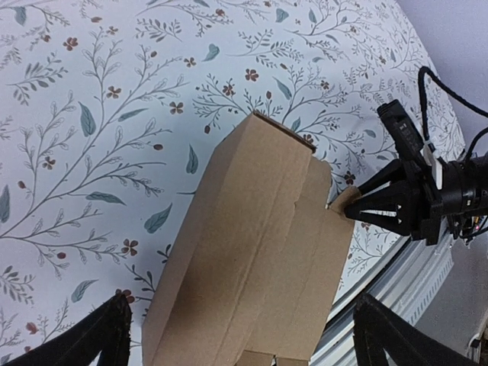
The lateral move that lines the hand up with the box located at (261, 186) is 1.1 cm right.
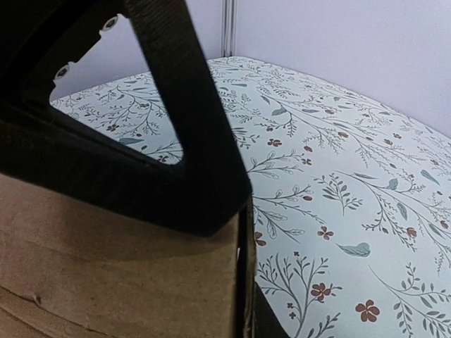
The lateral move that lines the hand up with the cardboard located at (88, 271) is 3.8 cm left.
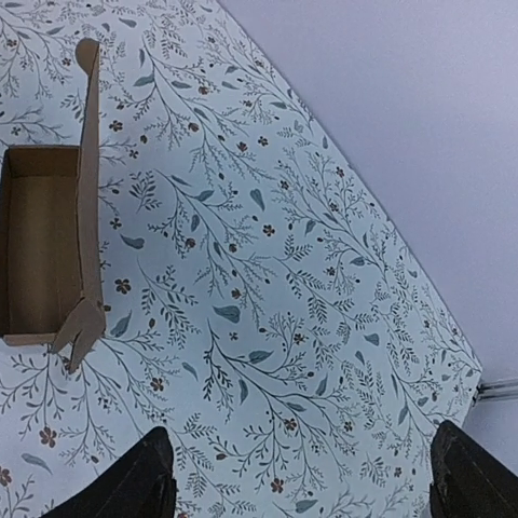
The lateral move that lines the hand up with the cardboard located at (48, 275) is 24.1 cm left.
